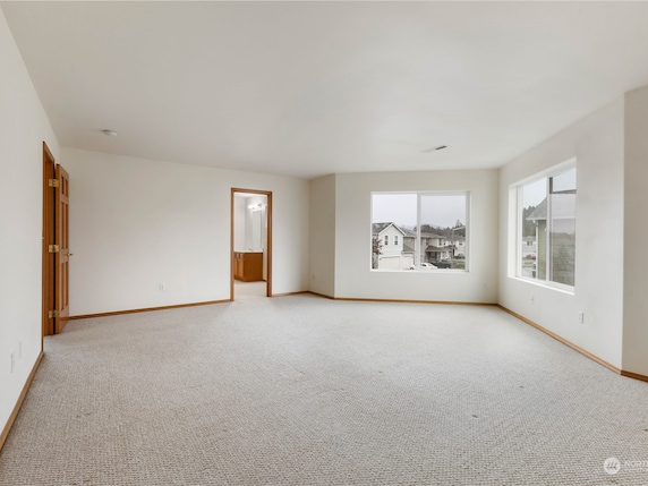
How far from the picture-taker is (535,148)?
4.37 m

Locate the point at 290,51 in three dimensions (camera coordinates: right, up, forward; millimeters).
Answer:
(-220, 1261, 2211)

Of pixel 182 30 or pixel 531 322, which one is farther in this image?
pixel 531 322

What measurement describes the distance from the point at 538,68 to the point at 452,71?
0.60 metres

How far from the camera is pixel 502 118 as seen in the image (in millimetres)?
3380

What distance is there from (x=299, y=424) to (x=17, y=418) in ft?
5.85

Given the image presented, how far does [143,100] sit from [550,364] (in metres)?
4.44

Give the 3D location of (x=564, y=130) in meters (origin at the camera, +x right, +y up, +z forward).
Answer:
(2.67, 1.25, 3.72)

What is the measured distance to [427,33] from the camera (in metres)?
2.01

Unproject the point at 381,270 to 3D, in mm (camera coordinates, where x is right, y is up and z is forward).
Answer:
(1047, -495, 6137)

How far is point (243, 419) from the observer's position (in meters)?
2.14

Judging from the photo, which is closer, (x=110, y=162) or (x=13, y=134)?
(x=13, y=134)

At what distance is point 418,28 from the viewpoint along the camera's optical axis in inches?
77.3

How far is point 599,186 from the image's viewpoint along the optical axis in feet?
10.4

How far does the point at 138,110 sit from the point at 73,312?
312cm

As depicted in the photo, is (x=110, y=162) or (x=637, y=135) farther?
(x=110, y=162)

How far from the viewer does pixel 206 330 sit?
4.19 m

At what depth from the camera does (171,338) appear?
12.7 ft

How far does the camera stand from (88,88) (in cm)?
277

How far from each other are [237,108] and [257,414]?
262cm

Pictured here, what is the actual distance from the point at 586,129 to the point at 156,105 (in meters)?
4.19

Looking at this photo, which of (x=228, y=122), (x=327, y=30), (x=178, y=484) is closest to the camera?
(x=178, y=484)

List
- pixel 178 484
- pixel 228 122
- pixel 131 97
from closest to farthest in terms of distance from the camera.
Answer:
pixel 178 484 → pixel 131 97 → pixel 228 122
